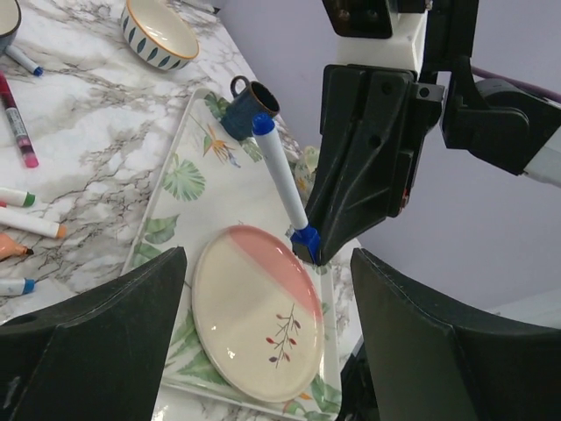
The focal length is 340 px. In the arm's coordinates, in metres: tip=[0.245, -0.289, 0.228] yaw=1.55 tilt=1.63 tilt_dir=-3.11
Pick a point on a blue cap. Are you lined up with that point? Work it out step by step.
Blue cap: pixel (264, 124)
Spot straight below the gripper: (82, 377)
Offset right in the picture ≈ -0.034 m, ignoring height (the point only appears right of the landing spot because of the viewpoint)
Offset up in the picture ≈ 0.028 m
Picture right, in the arm's axes = (cos(yaw), sin(yaw)) = (cos(1.55), sin(1.55)) = (0.021, 1.000)
Picture up, in the arm's axes = (-sin(yaw), cos(yaw)) = (-1.000, 0.021)
Move = offset right × picture right + offset up × picture up = -0.034 × (0.021, 1.000) + 0.028 × (-1.000, 0.021) = (-0.029, -0.033) m
Target = tip + move = (0.245, -0.289) + (-0.029, -0.033) = (0.216, -0.322) m
Distance to move = √((-0.029)² + (-0.033)²) = 0.044 m
Lined up (within 0.02 m)? 0.044 ≥ 0.02, so no
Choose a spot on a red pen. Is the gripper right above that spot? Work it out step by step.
Red pen: pixel (14, 117)
Spot straight below the gripper: (82, 377)
Offset right in the picture ≈ -0.142 m
Offset up in the picture ≈ 0.188 m
Picture right, in the arm's axes = (cos(yaw), sin(yaw)) = (cos(1.55), sin(1.55)) = (0.021, 1.000)
Picture up, in the arm's axes = (-sin(yaw), cos(yaw)) = (-1.000, 0.021)
Move = offset right × picture right + offset up × picture up = -0.142 × (0.021, 1.000) + 0.188 × (-1.000, 0.021) = (-0.191, -0.138) m
Target = tip + move = (0.245, -0.289) + (-0.191, -0.138) = (0.054, -0.427) m
Distance to move = √((-0.191)² + (-0.138)²) = 0.236 m
Lined up (within 0.02 m)? 0.236 ≥ 0.02, so no
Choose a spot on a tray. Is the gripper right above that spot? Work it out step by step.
Tray: pixel (215, 186)
Spot straight below the gripper: (82, 377)
Offset right in the picture ≈ 0.070 m
Offset up in the picture ≈ 0.263 m
Picture right, in the arm's axes = (cos(yaw), sin(yaw)) = (cos(1.55), sin(1.55)) = (0.021, 1.000)
Picture up, in the arm's axes = (-sin(yaw), cos(yaw)) = (-1.000, 0.021)
Move = offset right × picture right + offset up × picture up = 0.070 × (0.021, 1.000) + 0.263 × (-1.000, 0.021) = (-0.262, 0.076) m
Target = tip + move = (0.245, -0.289) + (-0.262, 0.076) = (-0.017, -0.213) m
Distance to move = √((-0.262)² + 0.076²) = 0.273 m
Lined up (within 0.02 m)? 0.273 ≥ 0.02, so no
